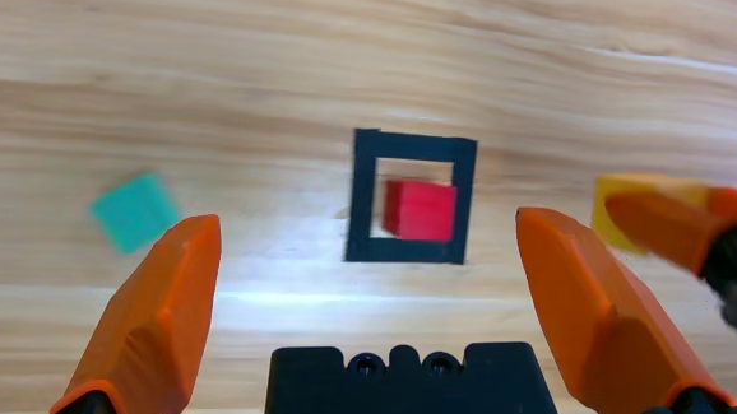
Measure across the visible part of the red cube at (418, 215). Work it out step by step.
True span ≈ 4.1 cm
Endpoints: (416, 240), (421, 183)
Span in pixels = sqrt((421 - 416)^2 + (240 - 183)^2) = 57 px
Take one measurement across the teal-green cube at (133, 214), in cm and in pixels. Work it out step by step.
True span ≈ 4.6 cm
Endpoints: (106, 234), (167, 192)
Span in pixels = sqrt((167 - 106)^2 + (234 - 192)^2) = 74 px
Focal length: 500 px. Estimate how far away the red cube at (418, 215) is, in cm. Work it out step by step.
Distance from the camera = focal length * true span / span in pixels = 500 * 4.1 / 57 = 36.0 cm
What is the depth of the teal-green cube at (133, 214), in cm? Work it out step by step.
Distance from the camera = focal length * true span / span in pixels = 500 * 4.6 / 74 = 31.1 cm
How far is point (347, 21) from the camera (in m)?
0.373
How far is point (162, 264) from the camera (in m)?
0.110
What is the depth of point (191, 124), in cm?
35.8
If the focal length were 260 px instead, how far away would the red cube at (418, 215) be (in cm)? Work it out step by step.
Distance from the camera = focal length * true span / span in pixels = 260 * 4.1 / 57 = 18.7 cm
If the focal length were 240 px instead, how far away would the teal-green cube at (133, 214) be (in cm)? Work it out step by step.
Distance from the camera = focal length * true span / span in pixels = 240 * 4.6 / 74 = 14.9 cm
